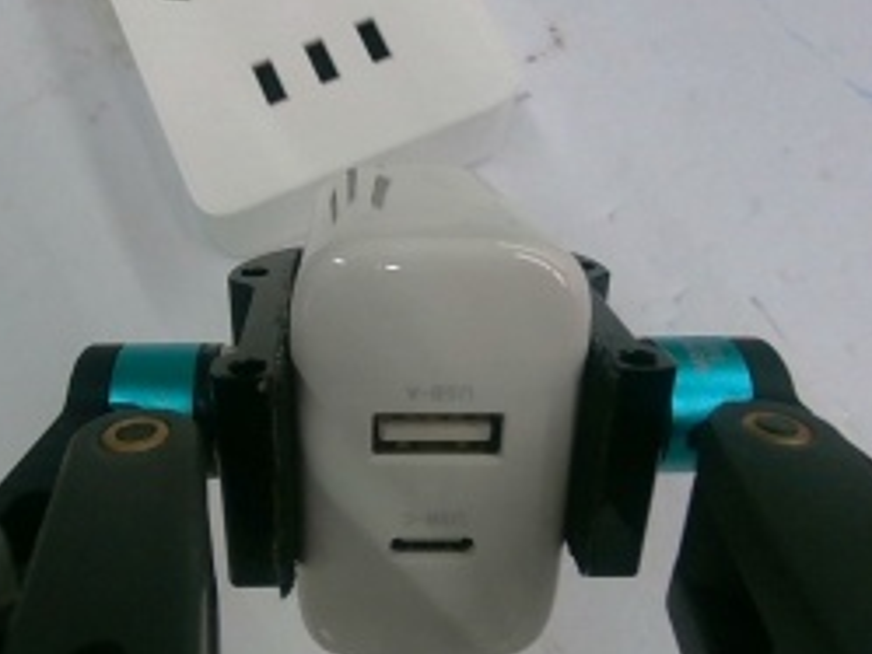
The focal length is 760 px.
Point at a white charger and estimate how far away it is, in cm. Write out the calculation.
Position in the image: (439, 320)
Edges: (299, 414), (576, 414)
Span in pixels = 576 - 299 = 277 px
Real span ≈ 3.2 cm
Depth = focal length × real span / span in pixels = 760 × 3.2 / 277 = 8.8 cm
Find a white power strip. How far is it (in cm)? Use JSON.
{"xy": [320, 54], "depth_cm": 18.9}
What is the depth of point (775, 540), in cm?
6.0
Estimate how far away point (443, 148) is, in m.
0.193
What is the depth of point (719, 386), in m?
0.084
